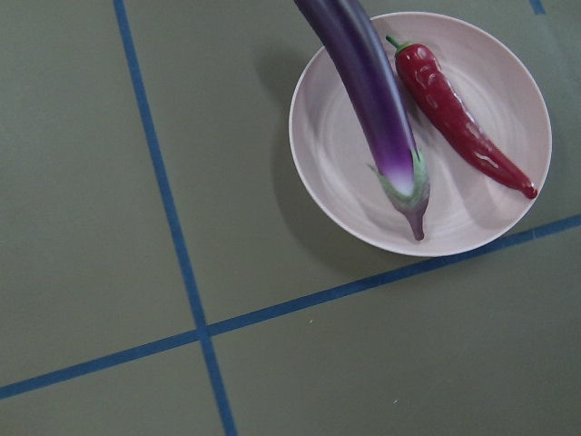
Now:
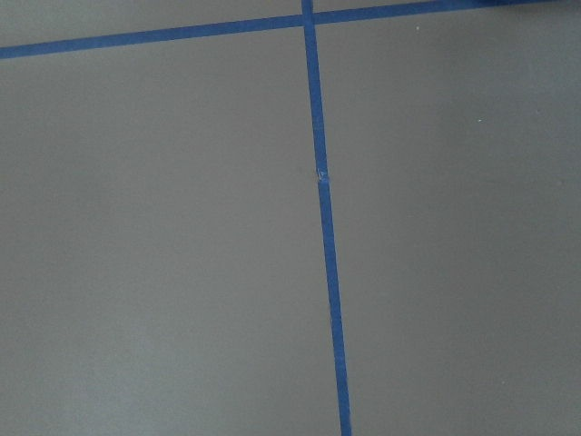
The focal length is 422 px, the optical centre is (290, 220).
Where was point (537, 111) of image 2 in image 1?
[449, 379]
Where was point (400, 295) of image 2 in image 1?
out of view
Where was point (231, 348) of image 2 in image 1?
out of view
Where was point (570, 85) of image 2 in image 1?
[473, 347]
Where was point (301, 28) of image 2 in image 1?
[198, 342]
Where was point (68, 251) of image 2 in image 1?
out of view
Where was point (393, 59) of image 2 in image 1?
[294, 356]
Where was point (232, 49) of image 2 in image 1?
[132, 377]
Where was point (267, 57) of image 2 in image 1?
[168, 379]
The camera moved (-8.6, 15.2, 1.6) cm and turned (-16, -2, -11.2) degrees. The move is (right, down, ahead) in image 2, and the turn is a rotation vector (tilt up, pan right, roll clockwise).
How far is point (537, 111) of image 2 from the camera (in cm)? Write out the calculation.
Same point in image 1: (449, 379)
Lens distortion: small
Corrected for the turn = (449, 379) rotated by (16, 2, 11.2) degrees = (433, 283)
Shift in y = 283 − 111 = 172 px
Pixels from centre = 283 − 220 = 63 px
Depth = (focal length × move down − pixels from centre × move ahead) / shift = (422 × 15.2 − 63 × 1.6) / 172 = (6414.4 − 100.8) / 172 = 6313.6 / 172 = 36.7 cm
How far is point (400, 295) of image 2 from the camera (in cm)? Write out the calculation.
Same point in image 1: out of view, so can't triangulate
Depth by eye ≈ 38.3 cm
